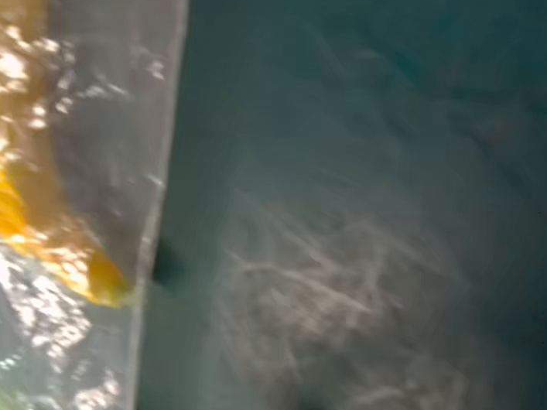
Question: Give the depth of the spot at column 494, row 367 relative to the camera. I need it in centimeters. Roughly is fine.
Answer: about 9 centimeters

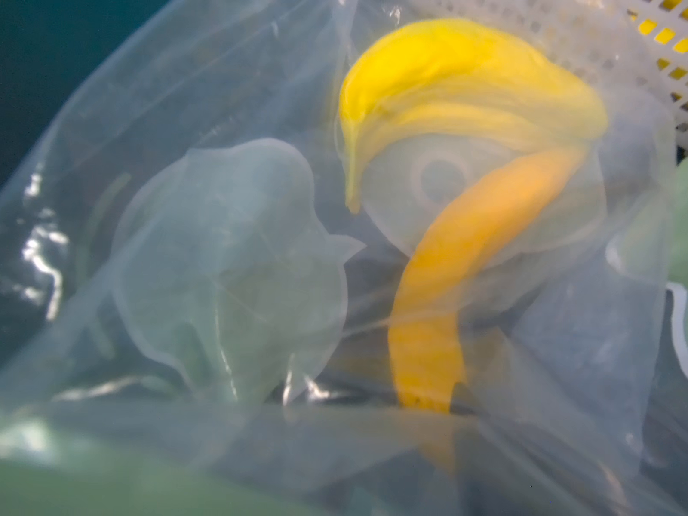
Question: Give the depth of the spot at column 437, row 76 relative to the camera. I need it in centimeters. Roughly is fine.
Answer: about 16 centimeters

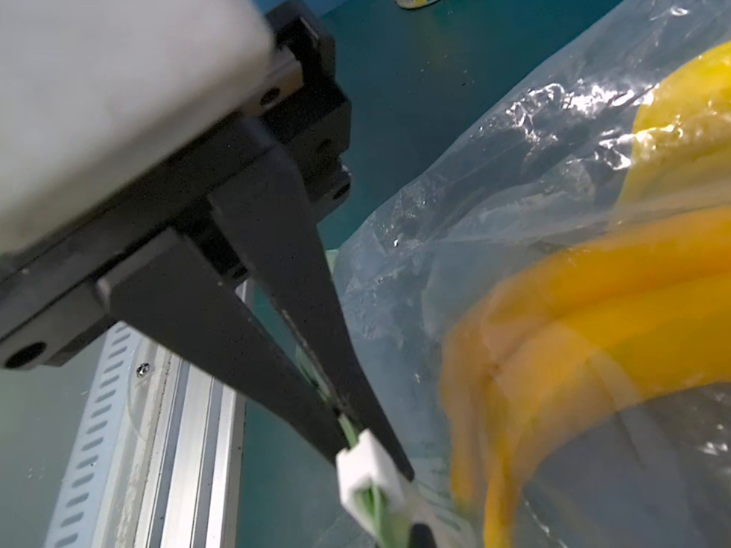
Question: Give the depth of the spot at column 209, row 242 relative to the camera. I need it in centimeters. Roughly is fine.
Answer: about 11 centimeters

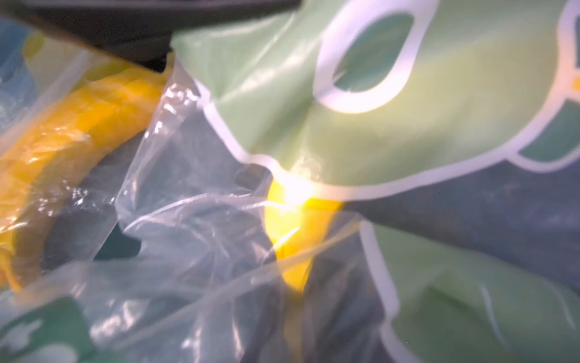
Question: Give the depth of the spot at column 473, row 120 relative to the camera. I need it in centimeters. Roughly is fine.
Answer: about 8 centimeters

